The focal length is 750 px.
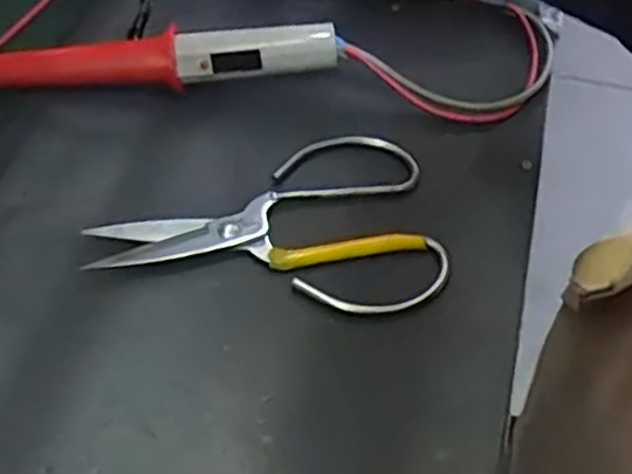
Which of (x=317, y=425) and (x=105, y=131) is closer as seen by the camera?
(x=317, y=425)

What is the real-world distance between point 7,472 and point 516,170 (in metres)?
0.34

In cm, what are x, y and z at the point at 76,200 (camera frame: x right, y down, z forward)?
(-14.7, -2.2, 46.0)

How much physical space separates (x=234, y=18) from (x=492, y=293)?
277 mm

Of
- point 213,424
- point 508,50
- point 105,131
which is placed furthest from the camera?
point 508,50

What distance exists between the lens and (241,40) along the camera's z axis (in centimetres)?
48.6

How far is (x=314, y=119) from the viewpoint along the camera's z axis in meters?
0.50

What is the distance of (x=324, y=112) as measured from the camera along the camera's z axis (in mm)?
497

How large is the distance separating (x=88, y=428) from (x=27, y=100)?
23.7 cm

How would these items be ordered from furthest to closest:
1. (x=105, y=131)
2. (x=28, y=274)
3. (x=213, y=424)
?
(x=105, y=131) → (x=28, y=274) → (x=213, y=424)

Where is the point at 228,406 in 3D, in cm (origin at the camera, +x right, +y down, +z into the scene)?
(-4.4, 8.6, 38.0)

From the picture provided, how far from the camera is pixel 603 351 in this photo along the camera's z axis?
0.22m

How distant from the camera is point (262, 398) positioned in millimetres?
385

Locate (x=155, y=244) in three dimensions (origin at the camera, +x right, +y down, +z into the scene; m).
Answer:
(-0.092, 0.004, 0.426)

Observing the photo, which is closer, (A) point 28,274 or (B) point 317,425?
(B) point 317,425

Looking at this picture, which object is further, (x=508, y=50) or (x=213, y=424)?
(x=508, y=50)

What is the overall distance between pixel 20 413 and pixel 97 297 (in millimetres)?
72

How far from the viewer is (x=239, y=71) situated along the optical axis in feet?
1.60

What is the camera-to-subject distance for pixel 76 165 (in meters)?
0.47

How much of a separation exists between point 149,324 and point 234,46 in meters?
0.19

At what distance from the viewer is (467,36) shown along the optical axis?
552mm

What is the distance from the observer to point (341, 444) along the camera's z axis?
1.225 ft

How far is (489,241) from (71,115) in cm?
27.7
